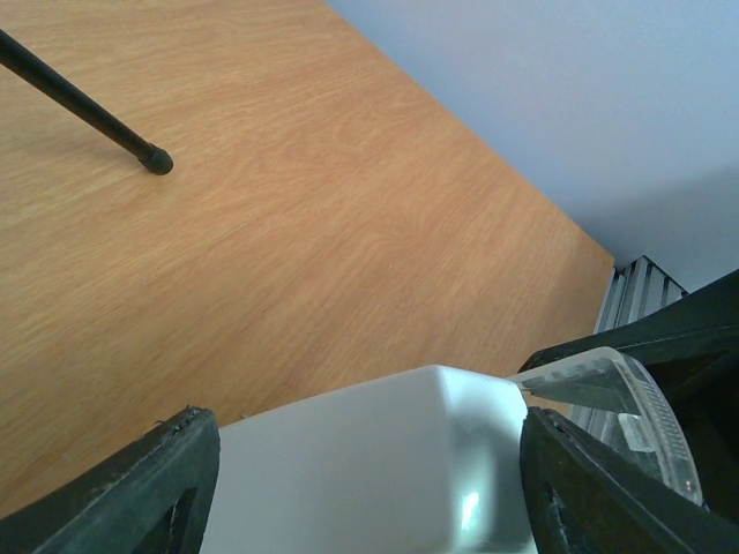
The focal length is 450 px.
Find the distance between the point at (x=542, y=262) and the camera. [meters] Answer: 0.509 meters
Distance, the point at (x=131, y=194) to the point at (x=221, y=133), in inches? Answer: 4.2 inches
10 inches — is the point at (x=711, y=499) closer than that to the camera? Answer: yes
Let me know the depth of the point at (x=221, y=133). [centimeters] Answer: 39.4 centimeters
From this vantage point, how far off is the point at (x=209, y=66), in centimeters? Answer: 43.7 centimeters
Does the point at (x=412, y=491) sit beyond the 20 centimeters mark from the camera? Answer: no
